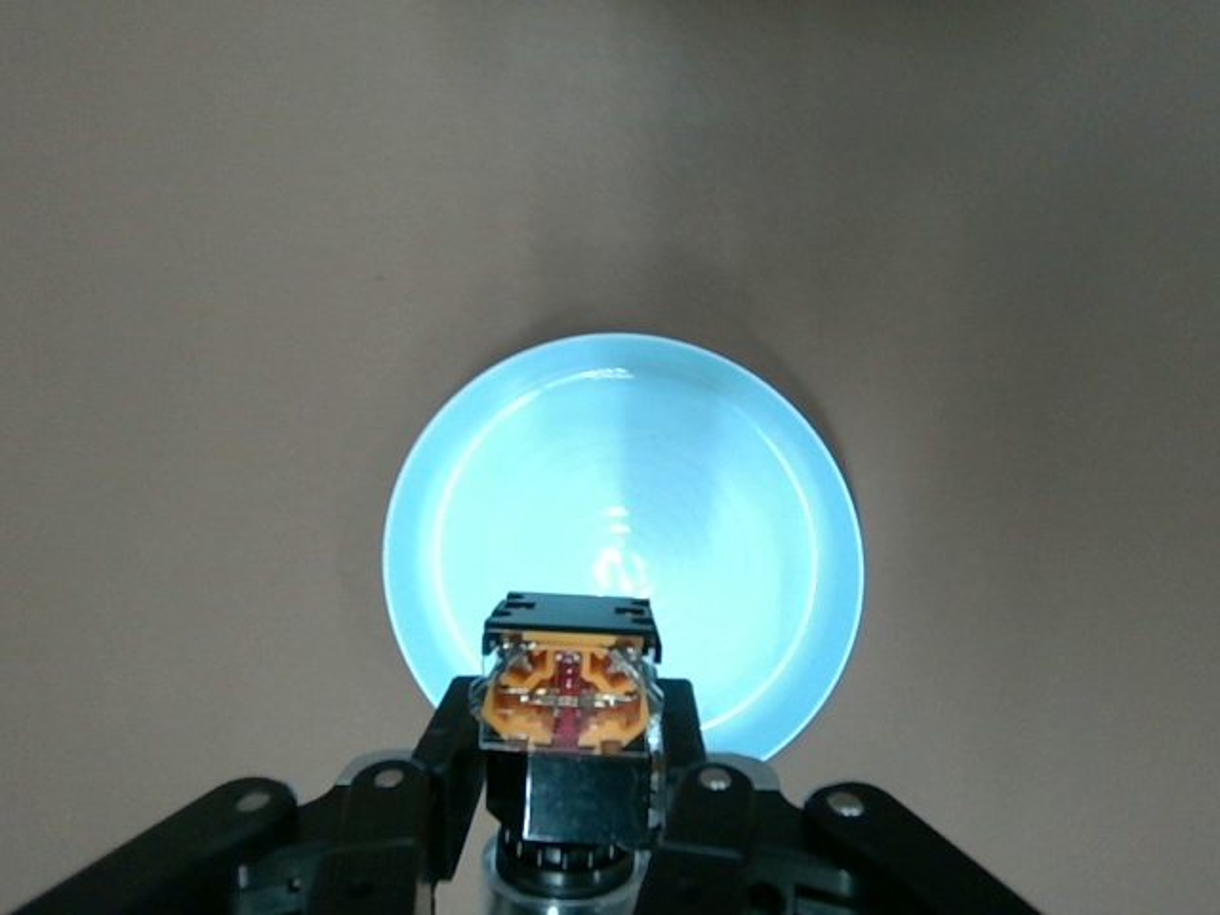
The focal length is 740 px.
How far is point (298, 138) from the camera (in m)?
0.293
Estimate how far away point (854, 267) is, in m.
0.280
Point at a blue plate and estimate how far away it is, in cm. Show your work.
Position in the image: (633, 466)
Edge pixels: (393, 493), (863, 574)
Apparent size = √((863 - 393)² + (574 - 493)²) = 477 px
Real size ≈ 18.3 cm
Distance from the camera = focal length × real size / apparent size = 740 × 18.3 / 477 = 28.4 cm
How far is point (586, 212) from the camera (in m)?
0.286
